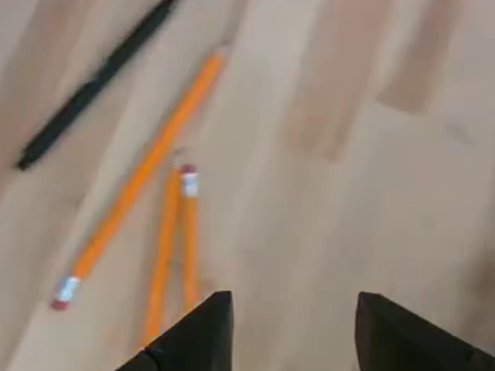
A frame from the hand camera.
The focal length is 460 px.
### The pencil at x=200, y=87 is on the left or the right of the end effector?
left

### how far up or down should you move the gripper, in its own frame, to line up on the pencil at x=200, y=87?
Up: 4.2 cm.

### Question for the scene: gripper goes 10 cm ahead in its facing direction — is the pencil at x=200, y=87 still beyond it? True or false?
True.

